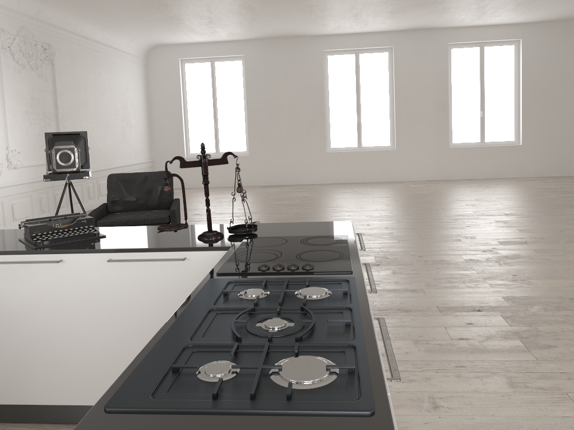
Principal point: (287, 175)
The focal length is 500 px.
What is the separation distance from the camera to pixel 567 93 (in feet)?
40.3

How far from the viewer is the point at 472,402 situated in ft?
8.23

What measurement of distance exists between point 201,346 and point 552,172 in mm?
13224

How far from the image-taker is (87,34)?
994 cm

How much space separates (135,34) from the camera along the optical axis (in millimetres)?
11521

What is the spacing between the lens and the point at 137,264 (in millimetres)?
2353

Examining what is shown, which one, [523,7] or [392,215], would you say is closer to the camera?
[392,215]

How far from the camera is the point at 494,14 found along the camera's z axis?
1110 centimetres

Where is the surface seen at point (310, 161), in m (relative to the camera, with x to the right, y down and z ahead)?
(0.63, -0.37, 13.03)

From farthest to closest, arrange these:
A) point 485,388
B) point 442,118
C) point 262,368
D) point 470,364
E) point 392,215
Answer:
point 442,118, point 392,215, point 470,364, point 485,388, point 262,368

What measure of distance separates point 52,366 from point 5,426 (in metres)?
0.40

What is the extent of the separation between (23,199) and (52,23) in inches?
126

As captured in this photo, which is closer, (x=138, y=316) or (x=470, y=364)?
(x=138, y=316)

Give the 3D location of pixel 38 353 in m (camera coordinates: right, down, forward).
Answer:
(-1.23, 0.88, 2.44)

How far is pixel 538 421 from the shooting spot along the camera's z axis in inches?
91.7

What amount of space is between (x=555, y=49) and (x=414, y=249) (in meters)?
9.25

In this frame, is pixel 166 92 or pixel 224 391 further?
pixel 166 92

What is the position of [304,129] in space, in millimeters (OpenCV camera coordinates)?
(462, -1200, 12967)

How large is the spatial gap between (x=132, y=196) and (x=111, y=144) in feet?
16.9

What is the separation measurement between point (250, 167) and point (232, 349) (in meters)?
12.1

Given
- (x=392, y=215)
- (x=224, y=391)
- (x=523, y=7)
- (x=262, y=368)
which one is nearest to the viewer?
(x=224, y=391)

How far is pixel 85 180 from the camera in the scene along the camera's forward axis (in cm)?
972

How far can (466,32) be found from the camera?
12.4 meters
